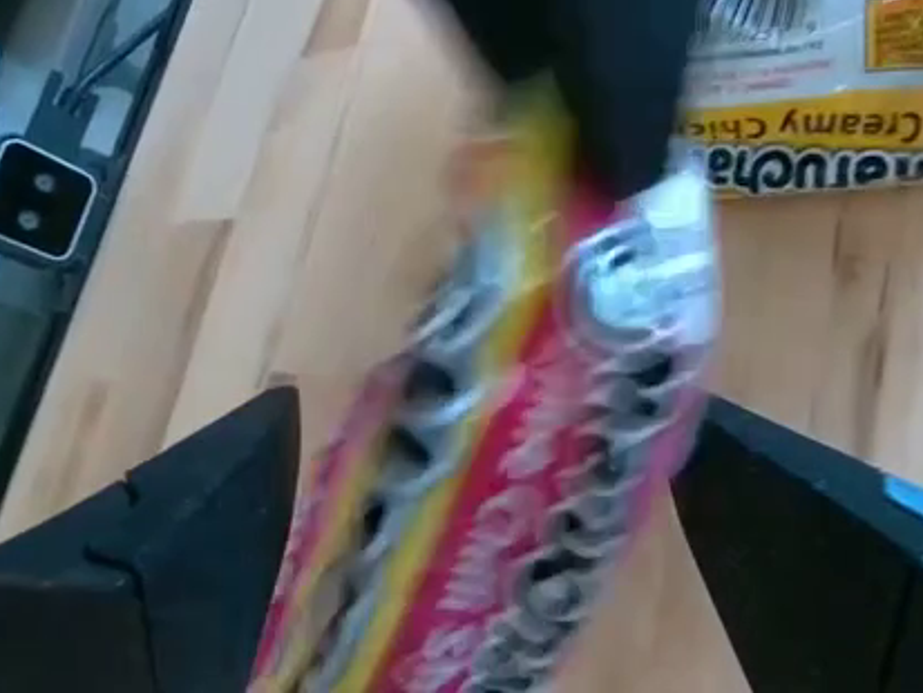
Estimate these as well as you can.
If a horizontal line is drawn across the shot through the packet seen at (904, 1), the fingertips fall below it.
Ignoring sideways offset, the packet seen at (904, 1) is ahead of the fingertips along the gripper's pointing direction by 1.5 in.
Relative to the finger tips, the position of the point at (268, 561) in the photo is lower.
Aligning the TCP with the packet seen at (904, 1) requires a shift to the right.
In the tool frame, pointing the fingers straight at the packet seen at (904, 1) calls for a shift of 2.9 in to the right and 2.3 in up.
